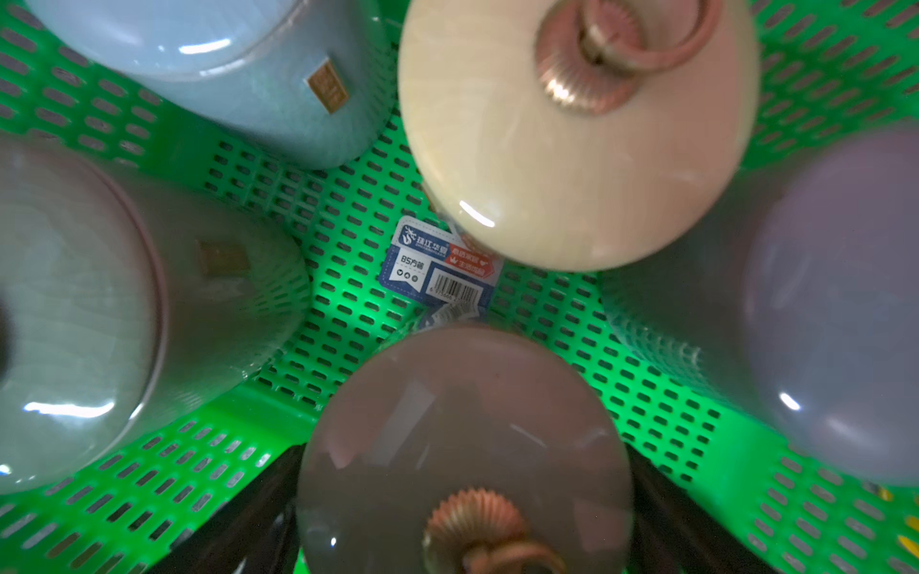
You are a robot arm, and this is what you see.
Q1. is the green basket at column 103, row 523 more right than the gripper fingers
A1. nope

